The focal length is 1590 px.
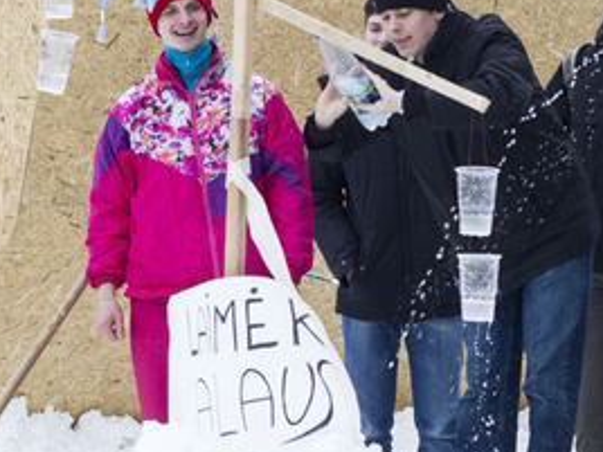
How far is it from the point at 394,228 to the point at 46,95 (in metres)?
2.55

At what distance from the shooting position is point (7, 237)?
682 centimetres

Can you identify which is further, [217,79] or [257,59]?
[257,59]

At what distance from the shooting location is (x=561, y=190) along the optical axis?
4.42 metres

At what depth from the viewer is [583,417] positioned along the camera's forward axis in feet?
15.8

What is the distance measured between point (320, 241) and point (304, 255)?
0.12 meters

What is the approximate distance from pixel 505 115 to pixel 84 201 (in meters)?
3.07

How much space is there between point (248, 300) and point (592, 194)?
4.40 feet

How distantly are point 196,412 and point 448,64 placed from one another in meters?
1.34

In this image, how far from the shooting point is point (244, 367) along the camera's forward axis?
3.69 m

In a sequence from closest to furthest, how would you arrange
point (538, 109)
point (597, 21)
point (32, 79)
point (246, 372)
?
point (246, 372)
point (538, 109)
point (32, 79)
point (597, 21)

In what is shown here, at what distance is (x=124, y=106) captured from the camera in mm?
4709

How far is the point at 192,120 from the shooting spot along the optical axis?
15.3 ft

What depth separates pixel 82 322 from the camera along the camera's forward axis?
715cm

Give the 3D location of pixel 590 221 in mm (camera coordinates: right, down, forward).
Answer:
(812, -13, 4438)

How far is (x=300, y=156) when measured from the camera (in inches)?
184

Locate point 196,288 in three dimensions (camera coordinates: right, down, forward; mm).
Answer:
(-248, 150, 3794)

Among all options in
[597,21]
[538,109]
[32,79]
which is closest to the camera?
[538,109]

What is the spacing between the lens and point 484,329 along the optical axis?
14.7 feet

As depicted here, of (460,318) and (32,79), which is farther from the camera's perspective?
(32,79)

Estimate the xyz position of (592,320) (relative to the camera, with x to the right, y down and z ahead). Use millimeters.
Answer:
(874, 284, 4745)

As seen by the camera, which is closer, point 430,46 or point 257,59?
point 430,46

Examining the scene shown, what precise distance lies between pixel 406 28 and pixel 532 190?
576mm
